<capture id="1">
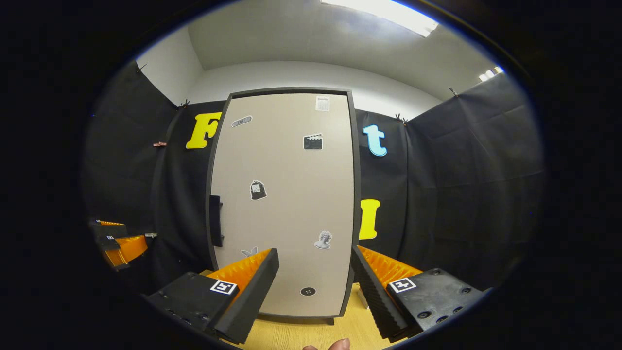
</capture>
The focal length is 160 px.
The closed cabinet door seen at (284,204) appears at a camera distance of 31.1 cm.
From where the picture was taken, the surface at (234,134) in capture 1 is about 34.1 cm away.
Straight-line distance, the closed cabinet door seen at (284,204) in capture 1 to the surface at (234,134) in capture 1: 23.3 cm.
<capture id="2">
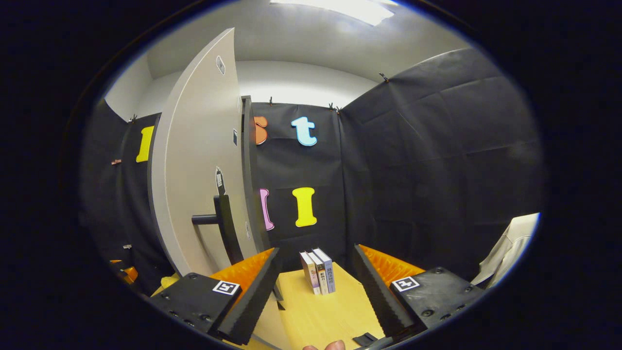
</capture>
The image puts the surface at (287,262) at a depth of 89.1 cm.
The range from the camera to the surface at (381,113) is 76.1 cm.
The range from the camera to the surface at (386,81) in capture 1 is 130.6 cm.
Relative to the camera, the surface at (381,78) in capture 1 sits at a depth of 130.6 cm.
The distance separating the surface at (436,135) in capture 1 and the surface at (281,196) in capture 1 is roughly 100.0 cm.
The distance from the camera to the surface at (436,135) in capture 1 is 71.4 cm.
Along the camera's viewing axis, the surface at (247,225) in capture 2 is 32.7 cm out.
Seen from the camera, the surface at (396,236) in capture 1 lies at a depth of 86.4 cm.
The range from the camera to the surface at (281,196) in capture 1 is 31.4 cm.
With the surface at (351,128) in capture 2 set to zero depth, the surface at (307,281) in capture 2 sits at -47.6 cm.
